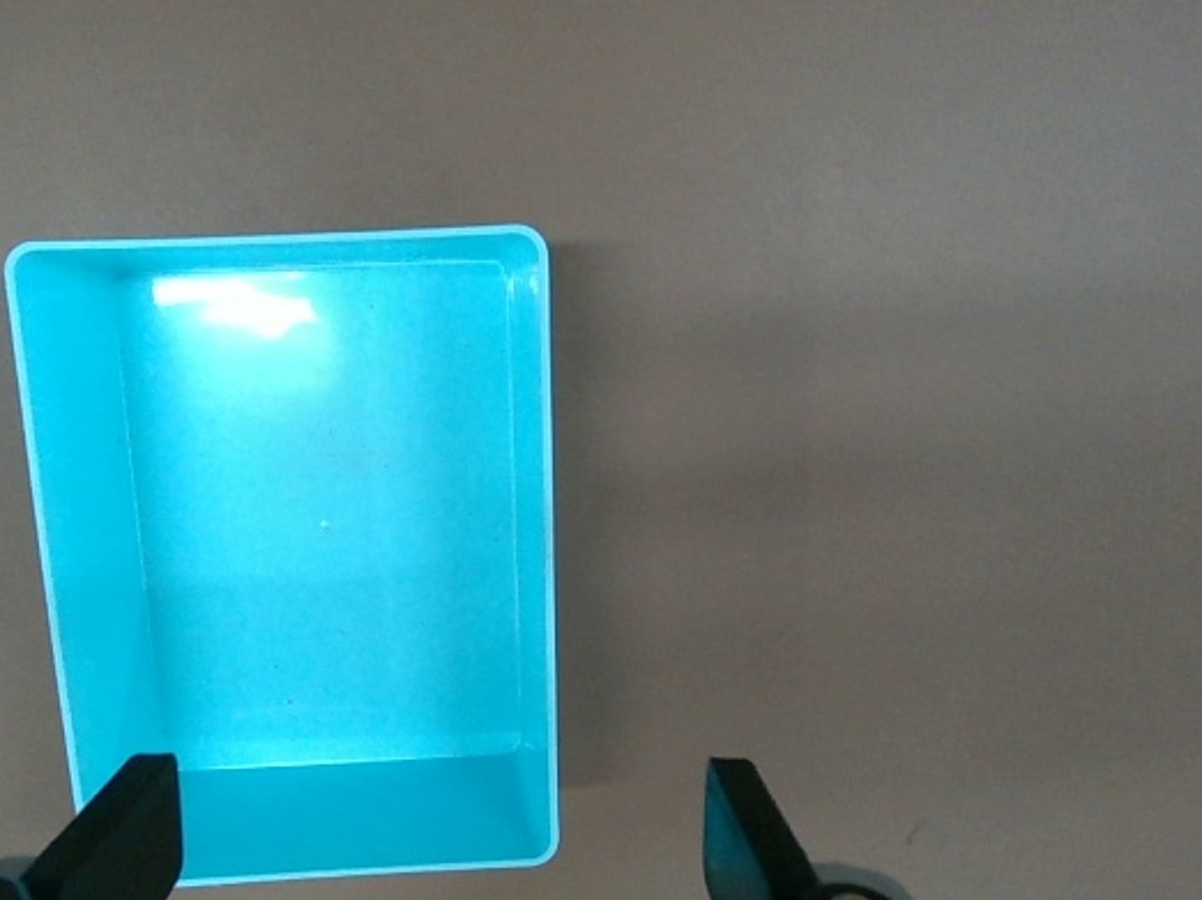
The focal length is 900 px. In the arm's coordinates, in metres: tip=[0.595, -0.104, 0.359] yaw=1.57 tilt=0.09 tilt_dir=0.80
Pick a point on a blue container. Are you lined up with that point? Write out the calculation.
Blue container: at (288, 433)
Where the gripper would land: (439, 486)
Gap right in the image ~ -0.085 m
Gap up in the image ~ 0.033 m
Image right, in the arm's axes = (cos(yaw), sin(yaw)) = (cos(1.57), sin(1.57)) = (0.001, 1.000)
Image up, in the arm's axes = (-sin(yaw), cos(yaw)) = (-1.000, 0.001)
Move = gap right * image right + gap up * image up = -0.085 * (0.001, 1.000) + 0.033 * (-1.000, 0.001) = (-0.033, -0.085) m
New position = tip + move = (0.595, -0.104) + (-0.033, -0.085) = (0.562, -0.189) m
Length of the move = sqrt((-0.033)**2 + (-0.085)**2) = 0.091 m
Lined up (within 0.02 m)? 0.091 >= 0.02, so no
